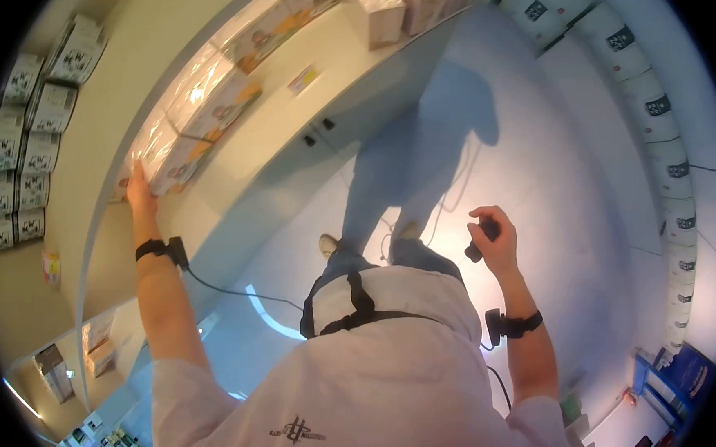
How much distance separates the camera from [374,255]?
1.392 metres

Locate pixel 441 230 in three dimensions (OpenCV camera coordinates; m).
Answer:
(0.469, 0.035, 1.356)

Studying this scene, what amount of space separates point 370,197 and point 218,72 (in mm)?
1040

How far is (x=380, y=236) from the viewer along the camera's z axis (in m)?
1.383

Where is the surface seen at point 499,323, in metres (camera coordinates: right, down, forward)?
(0.265, 0.185, 0.389)

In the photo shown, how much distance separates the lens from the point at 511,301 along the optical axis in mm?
359

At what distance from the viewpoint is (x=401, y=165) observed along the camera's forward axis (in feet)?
4.238

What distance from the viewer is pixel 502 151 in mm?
1273

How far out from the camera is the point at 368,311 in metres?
0.390

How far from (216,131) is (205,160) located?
0.086m

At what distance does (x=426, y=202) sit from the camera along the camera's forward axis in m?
1.342

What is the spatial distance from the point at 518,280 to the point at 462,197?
3.433ft

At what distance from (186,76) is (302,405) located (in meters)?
0.589

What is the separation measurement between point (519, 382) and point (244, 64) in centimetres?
84.8

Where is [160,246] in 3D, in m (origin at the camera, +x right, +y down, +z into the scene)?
(-0.372, 0.040, 0.365)

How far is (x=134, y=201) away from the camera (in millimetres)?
356

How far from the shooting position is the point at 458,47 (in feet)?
3.510

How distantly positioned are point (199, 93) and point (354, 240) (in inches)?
44.63
